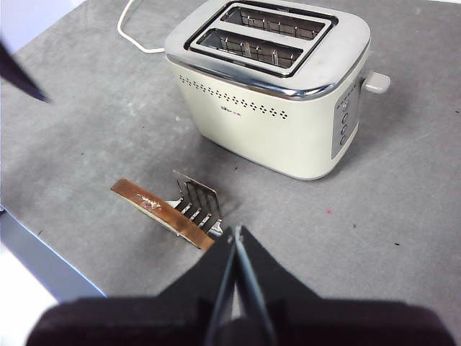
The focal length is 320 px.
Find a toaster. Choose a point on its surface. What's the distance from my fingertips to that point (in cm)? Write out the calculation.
Where the fingertips would meet: pixel (238, 249), depth ≈ 12.3 cm
Toaster: pixel (268, 72), depth ≈ 35.8 cm
Forward = object depth − fingertip depth = 35.8 − 12.3 = 23.5 cm
Right of the fingertips ≈ 3.4 cm
Down from the fingertips ≈ -13.9 cm
Total distance = √(forward² + right² + down²) = √(23.5² + 3.4² + (-13.9)²) = 27.5 cm
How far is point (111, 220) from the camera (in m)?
0.51
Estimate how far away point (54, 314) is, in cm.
5.5
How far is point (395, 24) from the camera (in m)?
0.64
